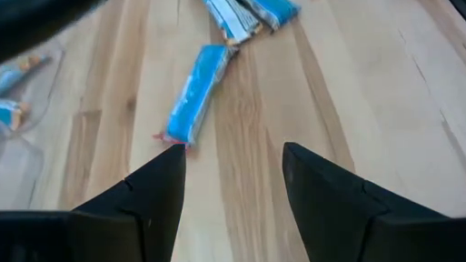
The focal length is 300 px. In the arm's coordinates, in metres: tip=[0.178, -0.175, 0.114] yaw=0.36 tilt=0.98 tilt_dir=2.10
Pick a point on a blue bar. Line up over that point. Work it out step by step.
Blue bar: pixel (197, 95)
Where the gripper would land: (267, 233)
Gap right in the picture ≈ -0.051 m
Gap up in the picture ≈ 0.122 m
Picture right, in the arm's axes = (cos(yaw), sin(yaw)) = (cos(0.36), sin(0.36)) = (0.936, 0.352)
Picture up, in the arm's axes = (-sin(yaw), cos(yaw)) = (-0.352, 0.936)
Move = gap right · picture right + gap up · picture up = -0.051 · (0.936, 0.352) + 0.122 · (-0.352, 0.936) = (-0.091, 0.096) m
Target = tip + move = (0.178, -0.175) + (-0.091, 0.096) = (0.087, -0.079) m
Length of the move = √((-0.091)² + 0.096²) = 0.132 m
Lined up before the move (within 0.02 m)? 0.132 ≥ 0.02, so no
